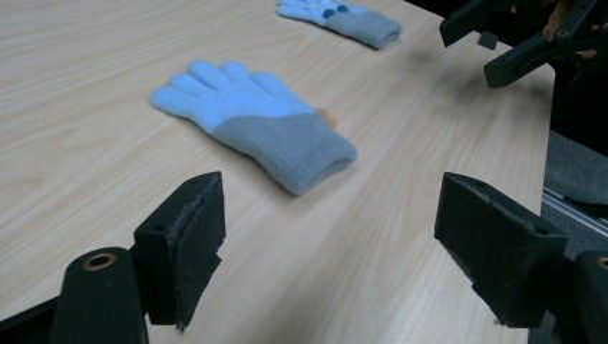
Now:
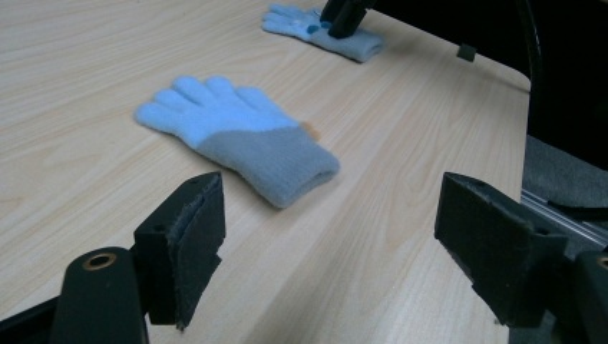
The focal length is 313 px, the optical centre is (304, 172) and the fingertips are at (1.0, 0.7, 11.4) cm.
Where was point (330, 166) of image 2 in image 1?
[347, 154]
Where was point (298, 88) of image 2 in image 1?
[315, 74]
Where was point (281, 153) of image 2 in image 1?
[297, 139]
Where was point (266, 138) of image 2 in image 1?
[282, 124]
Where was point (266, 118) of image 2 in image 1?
[281, 104]
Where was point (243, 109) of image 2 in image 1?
[258, 95]
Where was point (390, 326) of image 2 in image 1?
[407, 316]
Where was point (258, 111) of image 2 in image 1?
[274, 96]
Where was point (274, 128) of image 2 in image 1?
[290, 114]
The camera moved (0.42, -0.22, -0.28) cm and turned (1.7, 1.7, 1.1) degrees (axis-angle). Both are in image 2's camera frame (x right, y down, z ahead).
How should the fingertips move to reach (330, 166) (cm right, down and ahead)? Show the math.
In image 1: (347, 154)
Lens distortion: small
Corrected for the turn = (347, 154) rotated by (-1.7, -1.7, -1.1) degrees = (337, 163)
Parallax in x = 337 − 330 = 7 px, too small to triangulate
Depth ≈ 19.1 cm
Right of the camera = (x − centre x) × depth ÷ focal length = (330 − 304) × 19.1 ÷ 313 = 1.6 cm
Down from the camera = (y − centre y) × depth ÷ focal length = (166 − 172) × 19.1 ÷ 313 = -0.4 cm
From the fingertips = (right, down, depth) − fingertips = (1.6, -0.4, 19.1) − (1.0, 0.7, 11.4) = (0.6, -1.1, 7.7) cm
Would the fingertips close on that exact spot? no
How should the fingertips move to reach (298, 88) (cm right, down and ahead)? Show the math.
In image 1: (315, 74)
Lens distortion: small
Corrected for the turn = (315, 74) rotated by (-1.7, -1.7, -1.1) degrees = (304, 84)
Parallax in x = 304 − 298 = 6 px, too small to triangulate
Depth ≈ 26.8 cm
Right of the camera = (x − centre x) × depth ÷ focal length = (298 − 304) × 26.8 ÷ 313 = -0.5 cm
Down from the camera = (y − centre y) × depth ÷ focal length = (88 − 172) × 26.8 ÷ 313 = -7.2 cm
From the fingertips = (right, down, depth) − fingertips = (-0.5, -7.2, 26.8) − (1.0, 0.7, 11.4) = (-1.5, -7.9, 15.4) cm
Would the fingertips close on that exact spot? no
